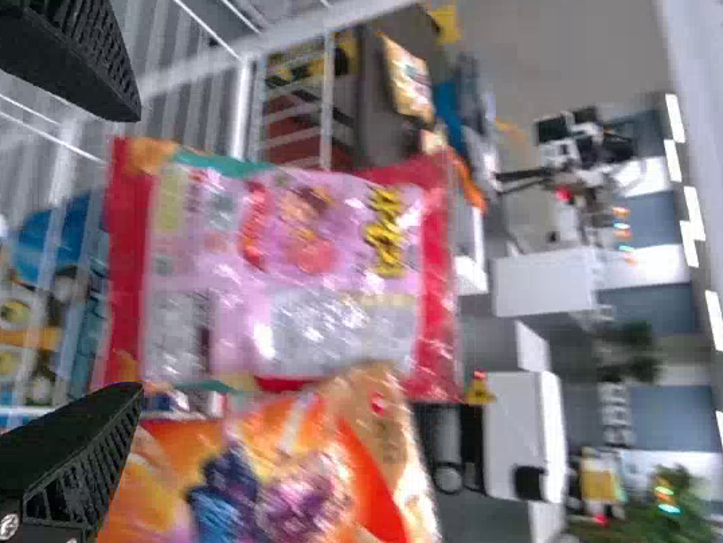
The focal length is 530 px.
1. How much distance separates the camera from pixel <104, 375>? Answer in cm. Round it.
33 centimetres.
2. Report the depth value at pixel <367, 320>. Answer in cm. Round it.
35 centimetres.
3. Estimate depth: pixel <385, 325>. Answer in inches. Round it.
14 inches.
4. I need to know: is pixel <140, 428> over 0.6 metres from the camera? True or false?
False.
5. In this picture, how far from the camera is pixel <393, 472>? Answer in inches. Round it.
13 inches.
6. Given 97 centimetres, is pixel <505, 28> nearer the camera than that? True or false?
False.
